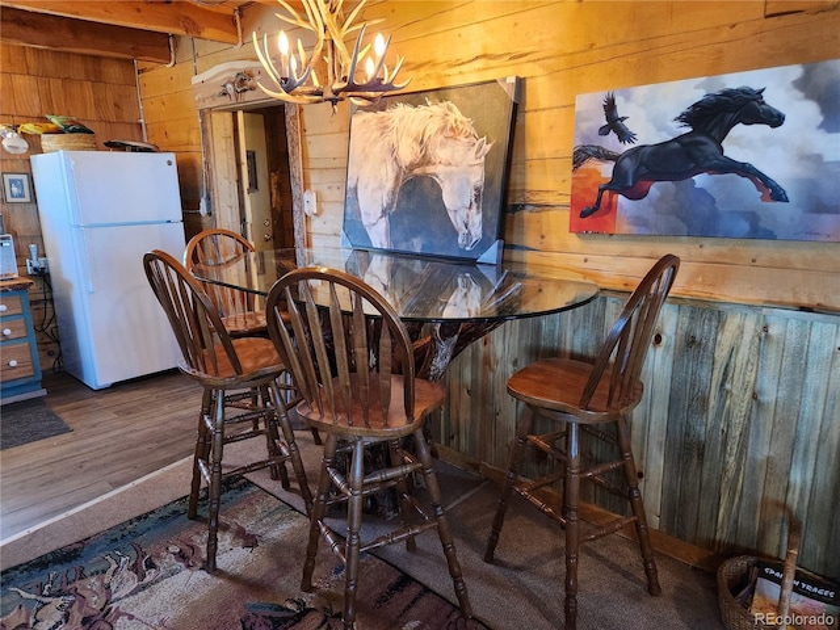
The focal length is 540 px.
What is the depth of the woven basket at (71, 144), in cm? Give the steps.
Endpoints: (40, 143), (96, 140)
True span ~ 36.2 cm
Span in the image = sqrt((96 - 40)**2 + (143 - 140)**2) = 56 px
Distance = focal length * true span / span in the image = 540 * 36.2 / 56 = 349.1 cm
